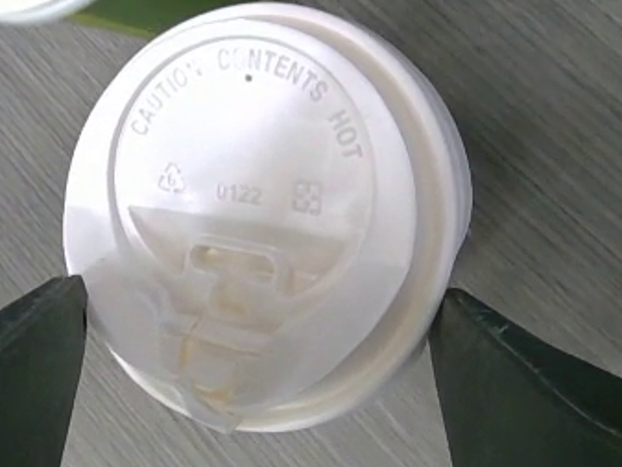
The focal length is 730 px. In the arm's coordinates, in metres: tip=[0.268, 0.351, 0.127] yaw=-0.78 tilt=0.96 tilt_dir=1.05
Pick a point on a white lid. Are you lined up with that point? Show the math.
White lid: pixel (242, 203)
Where the gripper would land if lowered straight down: (255, 307)
Error right in the image ≈ -0.001 m
Error up in the image ≈ 0.021 m
Image right, in the arm's axes = (cos(yaw), sin(yaw)) = (cos(-0.78), sin(-0.78)) = (0.711, -0.703)
Image up, in the arm's axes = (-sin(yaw), cos(yaw)) = (0.703, 0.711)
Move = error right · image right + error up · image up = -0.001 · (0.711, -0.703) + 0.021 · (0.703, 0.711) = (0.014, 0.016) m
New position = tip + move = (0.268, 0.351) + (0.014, 0.016) = (0.282, 0.367) m
Length of the move = √(0.014² + 0.016²) = 0.021 m
Lined up (within 0.02 m)? 0.021 ≥ 0.02, so no
